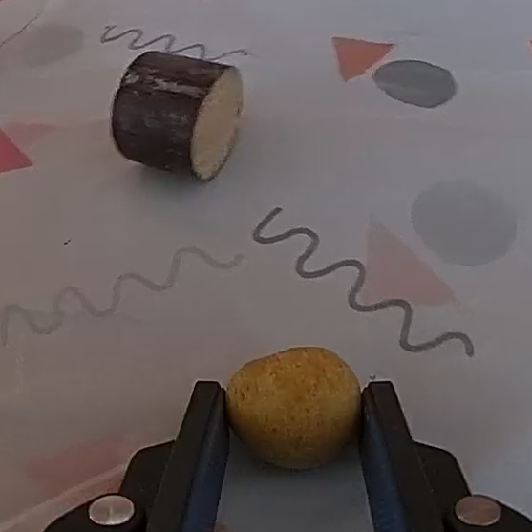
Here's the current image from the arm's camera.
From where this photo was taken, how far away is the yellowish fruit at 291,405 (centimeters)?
About 10.8cm from the camera.
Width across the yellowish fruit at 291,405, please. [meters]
Approximately 0.026m.
